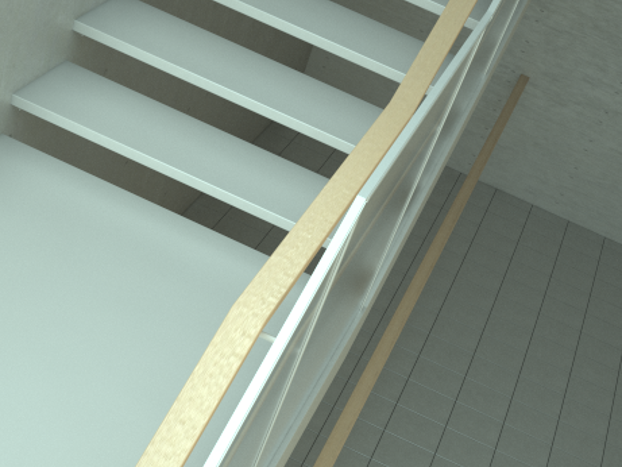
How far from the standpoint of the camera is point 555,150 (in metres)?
10.2

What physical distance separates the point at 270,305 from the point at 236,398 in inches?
44.6

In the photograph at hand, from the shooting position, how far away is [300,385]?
3101mm

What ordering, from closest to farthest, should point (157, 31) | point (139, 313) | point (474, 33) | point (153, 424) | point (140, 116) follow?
point (153, 424) → point (474, 33) → point (139, 313) → point (140, 116) → point (157, 31)

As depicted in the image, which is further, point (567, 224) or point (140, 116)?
point (567, 224)

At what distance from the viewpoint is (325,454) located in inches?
191

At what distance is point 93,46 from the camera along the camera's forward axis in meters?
5.36

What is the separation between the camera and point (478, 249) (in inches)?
366

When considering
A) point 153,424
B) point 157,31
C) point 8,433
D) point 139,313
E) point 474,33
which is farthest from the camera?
point 157,31

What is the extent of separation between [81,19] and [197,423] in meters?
3.07

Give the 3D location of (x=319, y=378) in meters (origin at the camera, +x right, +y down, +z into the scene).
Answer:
(0.03, 0.45, 3.78)

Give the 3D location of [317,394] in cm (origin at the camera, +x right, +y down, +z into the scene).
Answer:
(3, 50, 377)

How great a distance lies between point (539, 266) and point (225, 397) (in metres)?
6.05

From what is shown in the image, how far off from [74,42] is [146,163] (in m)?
0.79

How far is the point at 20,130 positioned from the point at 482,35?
6.31ft

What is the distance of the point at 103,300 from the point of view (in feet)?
12.9

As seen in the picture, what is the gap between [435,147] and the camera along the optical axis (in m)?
4.27

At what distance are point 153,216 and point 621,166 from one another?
6.34 metres

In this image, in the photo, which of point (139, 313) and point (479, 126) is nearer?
point (139, 313)

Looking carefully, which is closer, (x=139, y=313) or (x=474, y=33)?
(x=474, y=33)

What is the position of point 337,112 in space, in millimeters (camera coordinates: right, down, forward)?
(98, -454, 5135)

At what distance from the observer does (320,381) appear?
3809 millimetres

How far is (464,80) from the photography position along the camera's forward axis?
4155 millimetres
